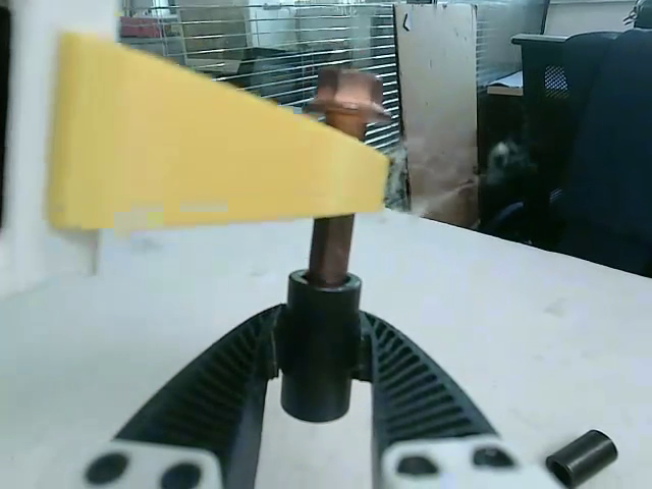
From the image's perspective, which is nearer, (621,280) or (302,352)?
(302,352)

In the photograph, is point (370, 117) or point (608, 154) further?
point (608, 154)

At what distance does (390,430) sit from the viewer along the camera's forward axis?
86 millimetres

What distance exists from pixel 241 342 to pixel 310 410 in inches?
1.19

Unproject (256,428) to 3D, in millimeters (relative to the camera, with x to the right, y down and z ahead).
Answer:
(-17, 40, 99)

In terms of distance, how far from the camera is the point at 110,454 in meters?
0.076

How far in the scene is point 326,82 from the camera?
4.77 inches

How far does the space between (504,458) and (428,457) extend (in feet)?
0.041

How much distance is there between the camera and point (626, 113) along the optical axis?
53.5 cm

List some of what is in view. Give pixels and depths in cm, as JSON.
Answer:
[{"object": "black sleeve", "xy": [319, 357], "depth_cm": 12.8}]

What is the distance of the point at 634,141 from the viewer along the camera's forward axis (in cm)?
53.6

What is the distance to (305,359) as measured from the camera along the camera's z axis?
129 millimetres

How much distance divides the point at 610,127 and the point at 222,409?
60.6cm

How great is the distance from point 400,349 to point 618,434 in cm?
25.4

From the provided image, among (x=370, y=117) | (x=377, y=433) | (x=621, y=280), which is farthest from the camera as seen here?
(x=621, y=280)

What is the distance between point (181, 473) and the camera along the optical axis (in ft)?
0.240

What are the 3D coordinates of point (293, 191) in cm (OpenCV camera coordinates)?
(-0.8, -1.1, 9.5)

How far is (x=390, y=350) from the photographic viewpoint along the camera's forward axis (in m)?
0.115
